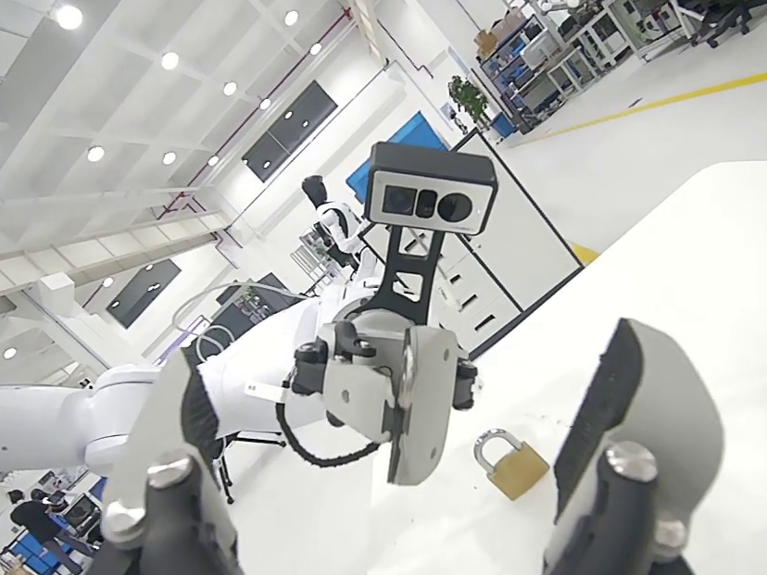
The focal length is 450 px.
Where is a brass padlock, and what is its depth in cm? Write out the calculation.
Location: (519, 468)
Edge pixels: (489, 478), (524, 443)
Span in the image = √((524 - 489)² + (478 - 443)²) = 49 px
Physical span ≈ 4.1 cm
Depth = focal length × physical span / span in the image = 450 × 4.1 / 49 = 37.7 cm
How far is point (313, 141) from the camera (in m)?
5.643
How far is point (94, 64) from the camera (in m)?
3.812
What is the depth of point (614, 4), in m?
4.405
